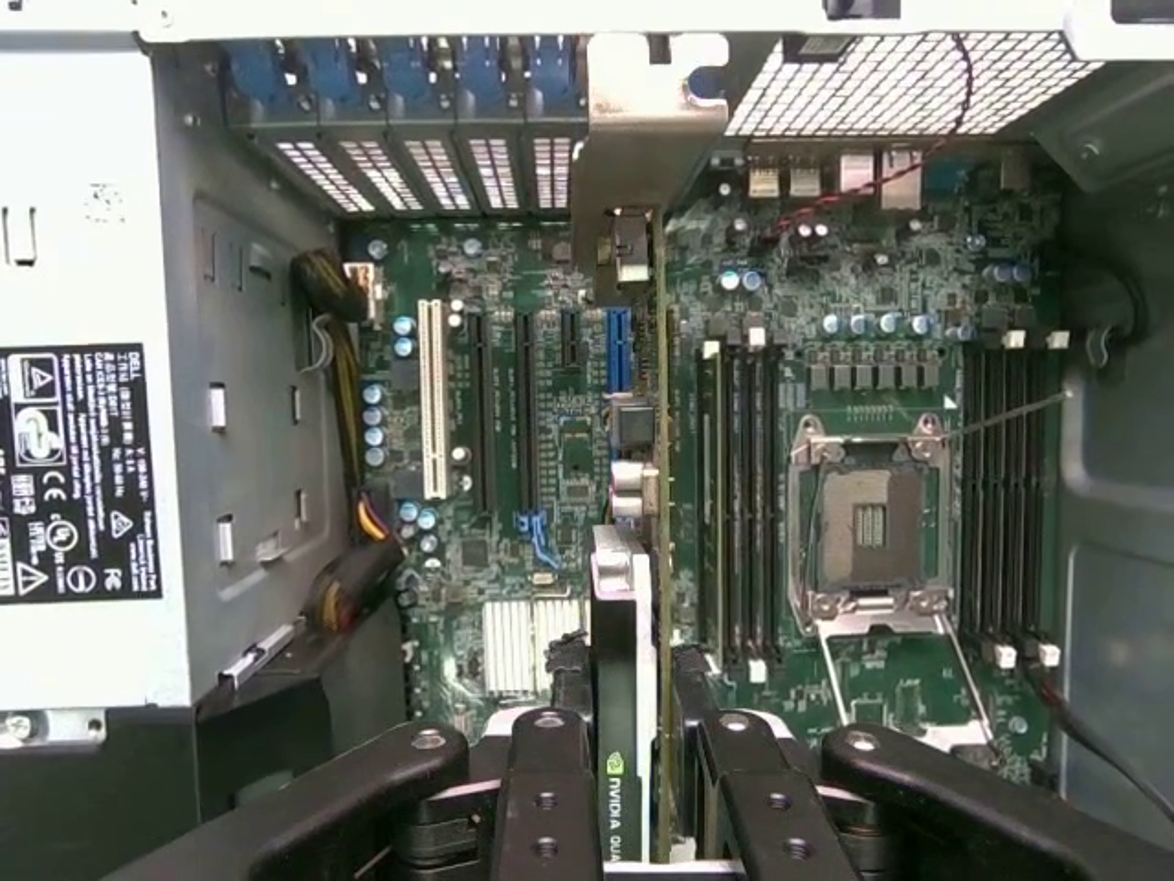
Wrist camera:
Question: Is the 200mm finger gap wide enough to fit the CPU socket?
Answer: yes

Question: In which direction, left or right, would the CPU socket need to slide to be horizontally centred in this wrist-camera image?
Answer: left

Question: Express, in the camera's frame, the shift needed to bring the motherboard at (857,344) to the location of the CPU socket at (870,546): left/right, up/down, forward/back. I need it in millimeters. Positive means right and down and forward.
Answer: +8, +93, +5

